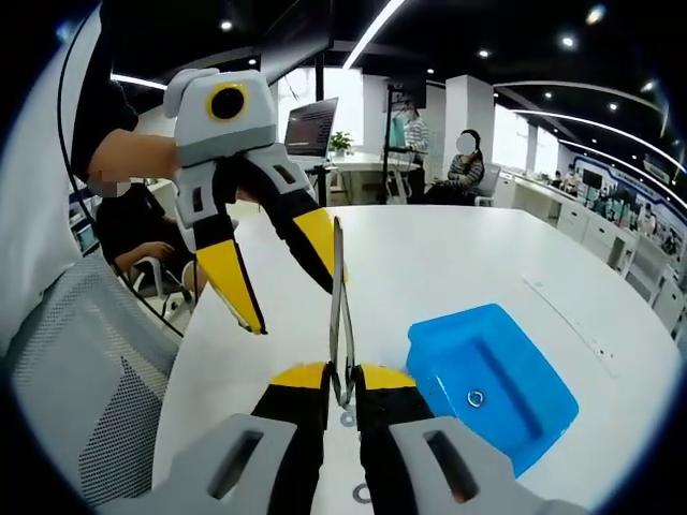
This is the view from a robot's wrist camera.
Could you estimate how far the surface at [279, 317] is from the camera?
10.7 inches
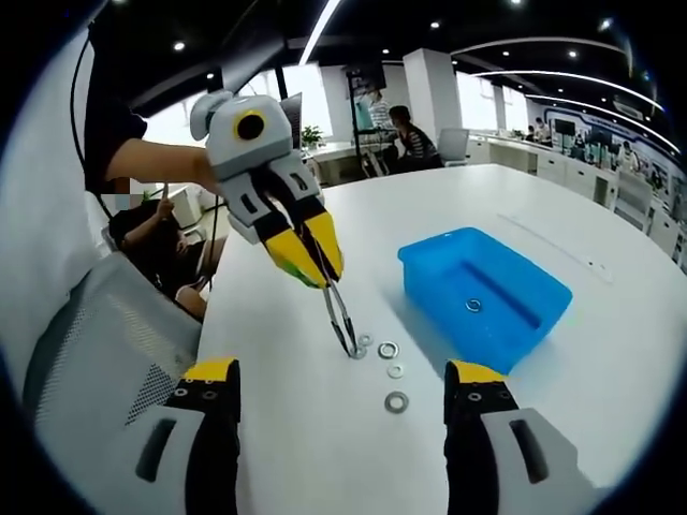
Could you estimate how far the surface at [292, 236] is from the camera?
5.9 inches
